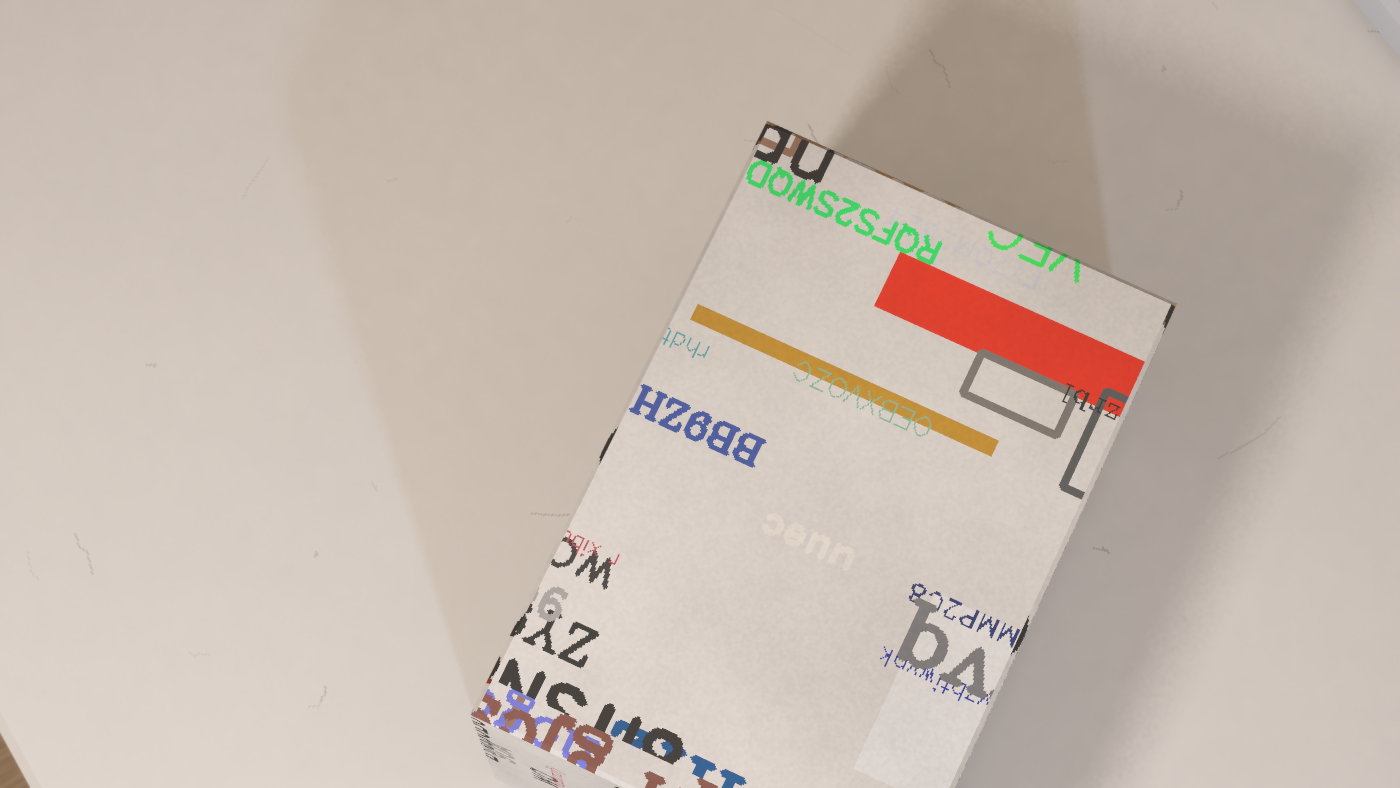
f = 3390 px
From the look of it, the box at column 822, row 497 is 563 mm from the camera.
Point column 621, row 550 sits 561 mm from the camera.
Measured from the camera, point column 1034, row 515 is 562 mm away.
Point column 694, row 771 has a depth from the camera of 551 mm.
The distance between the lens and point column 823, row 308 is 572 mm.
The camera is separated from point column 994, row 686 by 555 mm.
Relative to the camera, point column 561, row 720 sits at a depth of 553 mm.
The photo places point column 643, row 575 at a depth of 560 mm.
